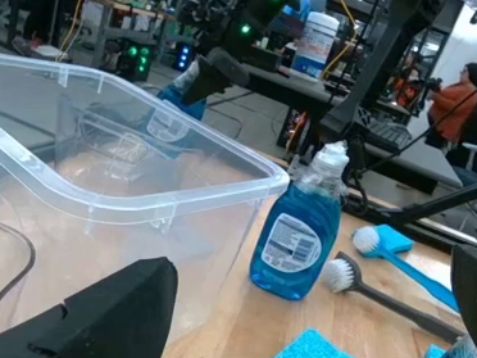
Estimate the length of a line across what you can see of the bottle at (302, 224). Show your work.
Actual span ≈ 16.9 cm
Opposite edges: (271, 292), (342, 141)
Apparent span = √((342 - 271)² + (292 - 141)²) = 167 px
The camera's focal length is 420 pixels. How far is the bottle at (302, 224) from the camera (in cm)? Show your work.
Distance from the camera = focal length × actual span / apparent span = 420 × 16.9 / 167 = 42.5 cm
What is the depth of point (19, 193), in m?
0.21
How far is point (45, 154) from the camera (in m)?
0.41
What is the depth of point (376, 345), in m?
0.41
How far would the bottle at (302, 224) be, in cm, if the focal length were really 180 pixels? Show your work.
Distance from the camera = focal length × actual span / apparent span = 180 × 16.9 / 167 = 18.2 cm
